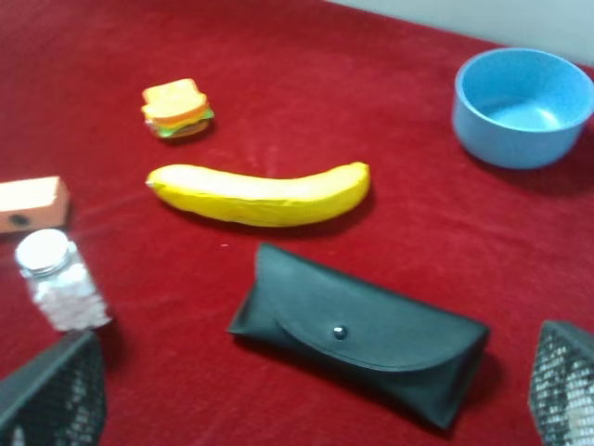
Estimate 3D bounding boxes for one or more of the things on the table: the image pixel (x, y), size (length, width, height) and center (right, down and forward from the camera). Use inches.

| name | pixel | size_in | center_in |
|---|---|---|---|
| clear glass jar | [60, 283] | [1.5, 1.2, 3.3] | [-6.3, 1.7, 15.5] |
| yellow banana | [208, 192] | [7.3, 2.0, 1.4] | [-1.3, -0.8, 18.5] |

